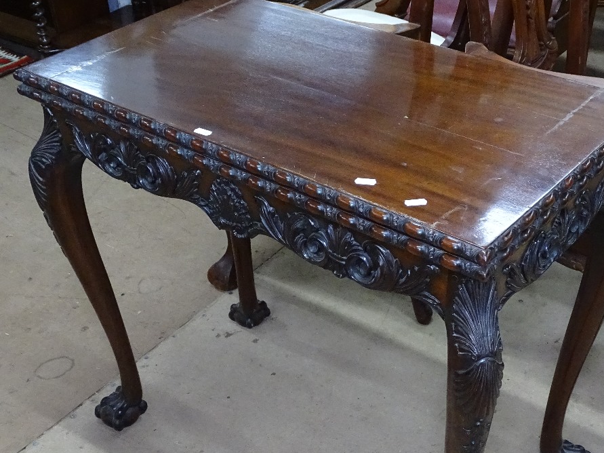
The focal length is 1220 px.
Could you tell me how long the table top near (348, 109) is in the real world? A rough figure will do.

0.8 meters.

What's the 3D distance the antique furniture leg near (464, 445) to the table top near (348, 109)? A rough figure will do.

0.5 meters.

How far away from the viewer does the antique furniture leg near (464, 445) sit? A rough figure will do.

1.6 meters.

